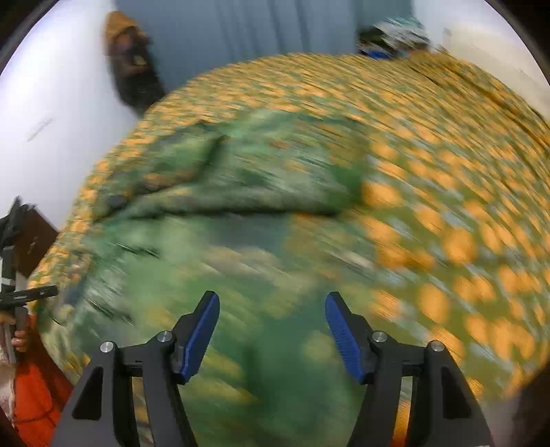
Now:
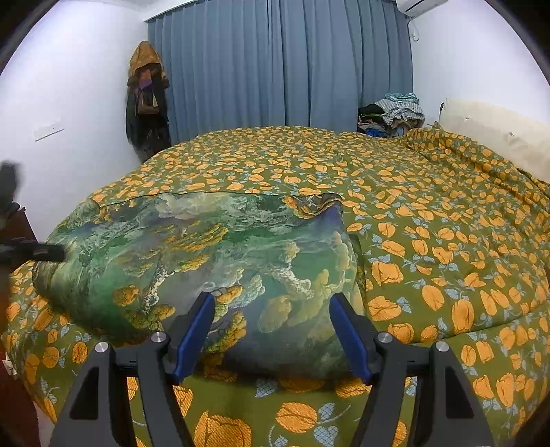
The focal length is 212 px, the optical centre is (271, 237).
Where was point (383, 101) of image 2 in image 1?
[383, 24]
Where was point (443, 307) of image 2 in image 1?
[441, 234]
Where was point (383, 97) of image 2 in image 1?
[382, 20]
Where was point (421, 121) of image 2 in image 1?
[426, 44]
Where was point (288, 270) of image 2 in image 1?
moved
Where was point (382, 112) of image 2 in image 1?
[383, 34]
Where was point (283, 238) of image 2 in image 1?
moved
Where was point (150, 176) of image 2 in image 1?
[149, 132]
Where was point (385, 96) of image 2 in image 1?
[385, 19]
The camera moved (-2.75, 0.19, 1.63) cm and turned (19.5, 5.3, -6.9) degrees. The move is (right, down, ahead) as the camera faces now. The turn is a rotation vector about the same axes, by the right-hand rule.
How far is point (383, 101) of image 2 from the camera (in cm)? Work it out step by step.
In image 1: (383, 24)
Lens distortion: too large to triangulate
Depth: about 176.0 cm
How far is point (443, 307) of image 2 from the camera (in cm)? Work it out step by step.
In image 1: (441, 234)
Lens distortion: too large to triangulate
Depth: about 19.1 cm
